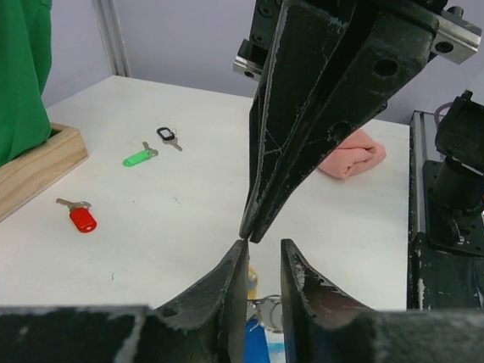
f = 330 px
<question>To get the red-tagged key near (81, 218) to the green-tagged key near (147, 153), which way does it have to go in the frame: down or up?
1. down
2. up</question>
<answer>2</answer>
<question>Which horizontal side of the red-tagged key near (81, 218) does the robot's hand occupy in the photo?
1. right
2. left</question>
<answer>1</answer>
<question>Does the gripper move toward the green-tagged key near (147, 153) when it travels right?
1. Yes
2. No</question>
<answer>2</answer>
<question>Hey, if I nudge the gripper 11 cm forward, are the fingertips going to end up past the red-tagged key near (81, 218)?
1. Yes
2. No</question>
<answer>2</answer>
